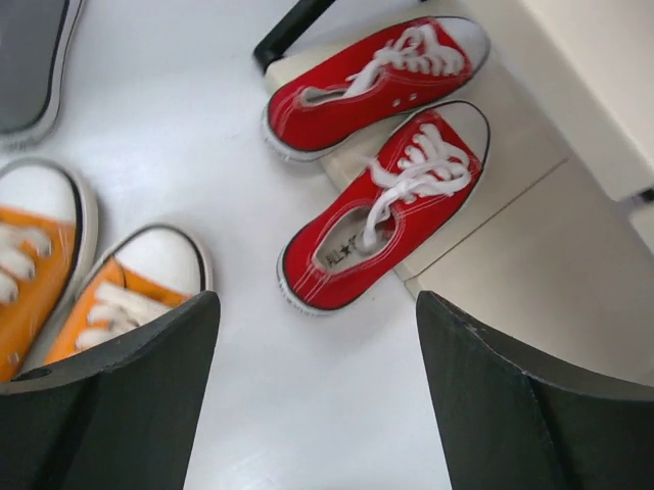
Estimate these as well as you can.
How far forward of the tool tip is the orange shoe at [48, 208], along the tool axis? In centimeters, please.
11 cm.
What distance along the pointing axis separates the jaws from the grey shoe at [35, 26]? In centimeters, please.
26 cm.
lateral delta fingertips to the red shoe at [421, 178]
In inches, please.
Right: 3 in.
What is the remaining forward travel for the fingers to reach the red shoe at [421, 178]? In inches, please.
6 in.
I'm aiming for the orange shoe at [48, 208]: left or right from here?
Left.
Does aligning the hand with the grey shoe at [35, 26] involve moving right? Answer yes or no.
No.
